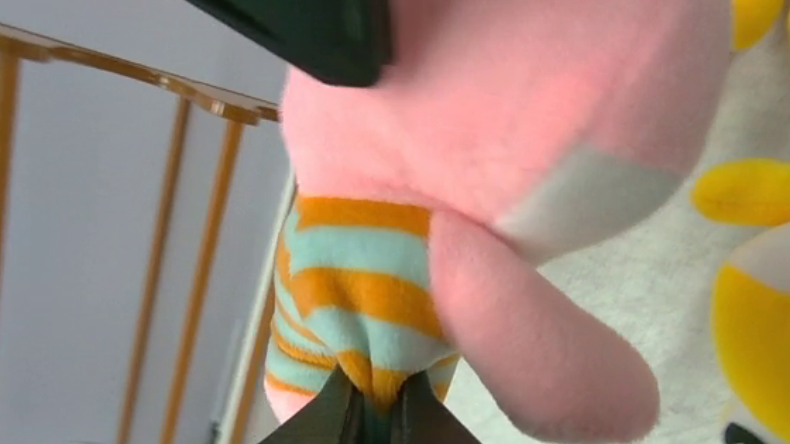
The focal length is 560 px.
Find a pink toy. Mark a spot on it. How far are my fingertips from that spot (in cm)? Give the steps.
Where the fingertips would meet: at (391, 360), depth ≈ 14.9 cm
Pink toy: at (541, 113), depth ≈ 10.2 cm
Forward = object depth - fingertip depth = 10.2 - 14.9 = -4.7 cm
Right of the fingertips ≈ 2.9 cm
Down from the fingertips ≈ -5.1 cm
Straight-line distance = √(forward² + right² + down²) = √((-4.7)² + 2.9² + (-5.1)²) = 7.5 cm
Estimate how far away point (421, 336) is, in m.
0.113
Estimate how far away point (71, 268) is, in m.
0.586
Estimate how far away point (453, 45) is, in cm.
10.3
